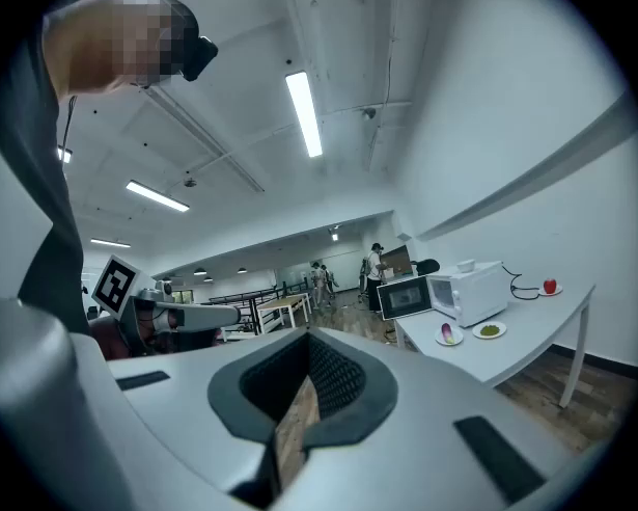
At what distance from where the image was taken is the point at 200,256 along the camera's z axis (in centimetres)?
344.1

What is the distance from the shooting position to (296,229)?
3289 mm

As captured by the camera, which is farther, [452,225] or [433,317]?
[452,225]

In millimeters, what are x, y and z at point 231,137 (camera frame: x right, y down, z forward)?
(-1302, -1787, 1840)

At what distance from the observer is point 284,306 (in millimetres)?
3199

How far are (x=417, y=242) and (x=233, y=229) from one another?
13.256 feet

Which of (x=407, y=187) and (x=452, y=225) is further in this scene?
(x=407, y=187)

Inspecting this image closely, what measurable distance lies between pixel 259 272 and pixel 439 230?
454.9 cm

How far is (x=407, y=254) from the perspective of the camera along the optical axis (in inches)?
142.61

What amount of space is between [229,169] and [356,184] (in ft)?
8.617

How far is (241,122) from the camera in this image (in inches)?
64.70

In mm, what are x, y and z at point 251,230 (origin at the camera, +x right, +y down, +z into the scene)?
(-1539, -582, 3383)

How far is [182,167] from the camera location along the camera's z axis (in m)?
2.048

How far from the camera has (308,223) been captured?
3269 mm

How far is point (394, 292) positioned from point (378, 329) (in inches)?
79.76

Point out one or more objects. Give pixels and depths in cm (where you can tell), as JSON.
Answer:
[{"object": "eggplant", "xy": [445, 330], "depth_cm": 58.4}, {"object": "microwave", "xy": [470, 291]}]

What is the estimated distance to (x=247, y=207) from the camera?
341.9 centimetres

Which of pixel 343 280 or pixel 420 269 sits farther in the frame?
pixel 343 280
